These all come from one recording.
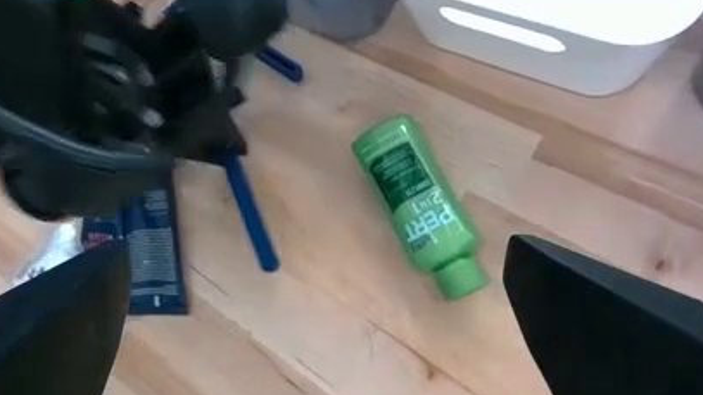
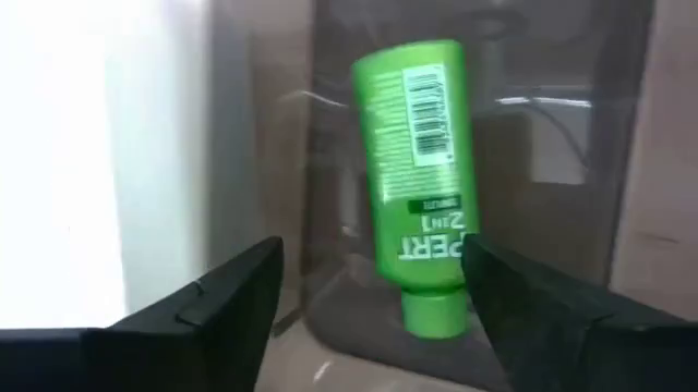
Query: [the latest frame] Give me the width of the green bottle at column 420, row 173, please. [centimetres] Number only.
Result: 3.5
